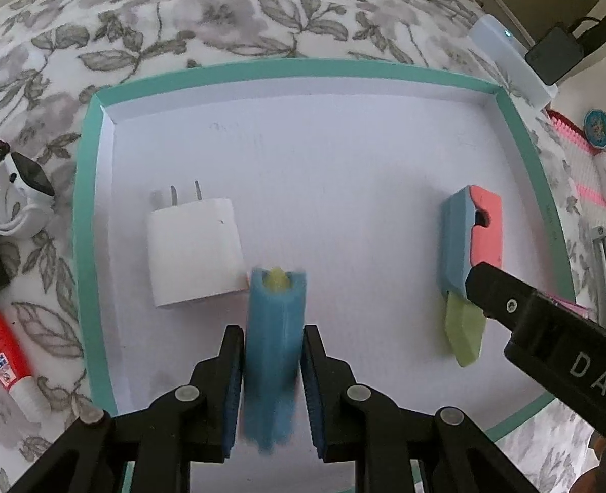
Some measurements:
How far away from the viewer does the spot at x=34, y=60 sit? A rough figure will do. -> Depth: 0.16 m.
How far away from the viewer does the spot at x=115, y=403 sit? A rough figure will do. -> Depth: 0.11 m.
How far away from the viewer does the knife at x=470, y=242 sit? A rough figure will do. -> Depth: 0.16 m.
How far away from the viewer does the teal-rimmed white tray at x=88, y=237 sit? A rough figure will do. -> Depth: 0.12 m.
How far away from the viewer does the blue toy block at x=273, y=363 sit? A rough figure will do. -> Depth: 0.11 m.
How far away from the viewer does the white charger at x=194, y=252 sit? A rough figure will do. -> Depth: 0.12 m.
